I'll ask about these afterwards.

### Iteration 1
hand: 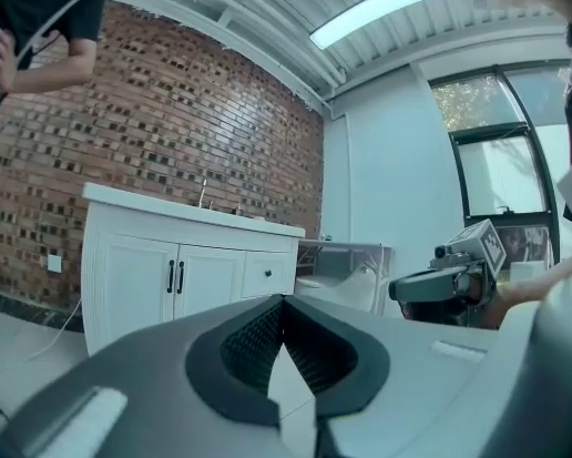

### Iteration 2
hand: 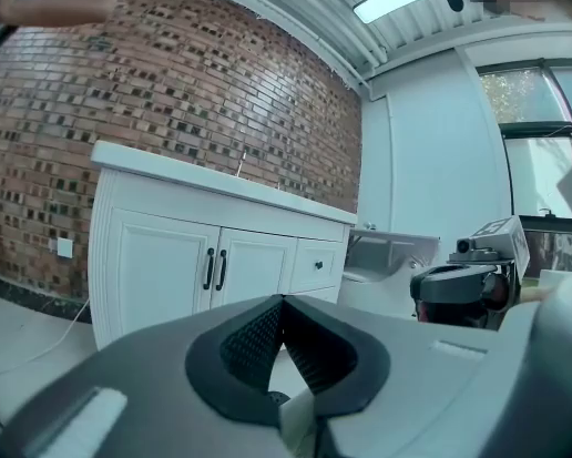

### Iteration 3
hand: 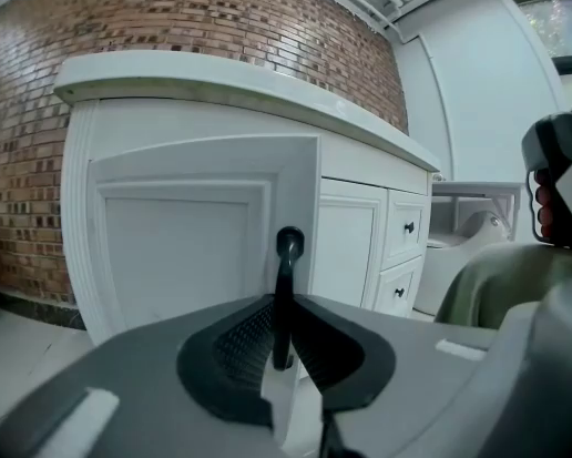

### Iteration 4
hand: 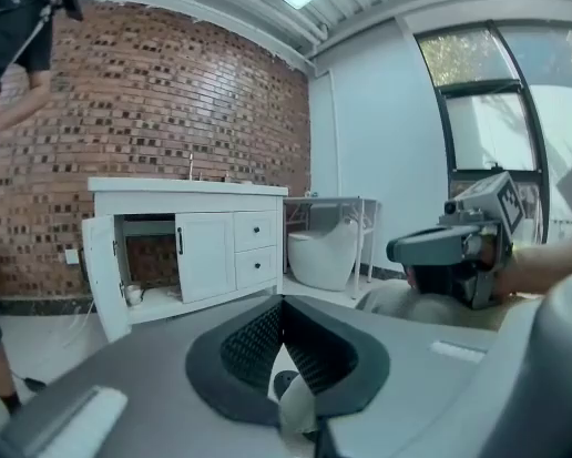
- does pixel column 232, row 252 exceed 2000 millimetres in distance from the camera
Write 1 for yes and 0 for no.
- 0
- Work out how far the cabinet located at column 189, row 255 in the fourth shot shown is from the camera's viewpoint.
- 726 millimetres
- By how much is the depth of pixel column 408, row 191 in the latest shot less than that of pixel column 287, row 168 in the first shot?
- 380 millimetres
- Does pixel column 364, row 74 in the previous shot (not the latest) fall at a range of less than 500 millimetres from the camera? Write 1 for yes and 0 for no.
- 0
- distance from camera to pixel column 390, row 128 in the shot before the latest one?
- 303 millimetres
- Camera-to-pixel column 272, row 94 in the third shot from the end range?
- 989 millimetres
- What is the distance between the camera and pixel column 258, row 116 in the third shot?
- 219 millimetres
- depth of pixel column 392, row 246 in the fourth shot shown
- 158 millimetres
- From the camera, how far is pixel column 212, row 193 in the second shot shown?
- 431 millimetres
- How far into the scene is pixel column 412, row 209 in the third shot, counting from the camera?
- 460 millimetres
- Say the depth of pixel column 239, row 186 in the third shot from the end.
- 436 millimetres
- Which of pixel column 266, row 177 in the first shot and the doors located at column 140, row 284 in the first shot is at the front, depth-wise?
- The doors located at column 140, row 284 in the first shot
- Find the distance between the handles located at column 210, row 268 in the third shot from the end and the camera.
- 437 millimetres
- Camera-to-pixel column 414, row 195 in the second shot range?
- 1269 millimetres
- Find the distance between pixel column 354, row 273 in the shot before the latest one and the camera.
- 377 millimetres
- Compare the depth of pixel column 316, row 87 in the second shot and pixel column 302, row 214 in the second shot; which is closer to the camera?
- Pixel column 302, row 214 in the second shot
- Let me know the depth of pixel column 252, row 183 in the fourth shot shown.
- 1436 millimetres
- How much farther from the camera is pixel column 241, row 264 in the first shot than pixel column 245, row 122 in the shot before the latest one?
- 526 millimetres
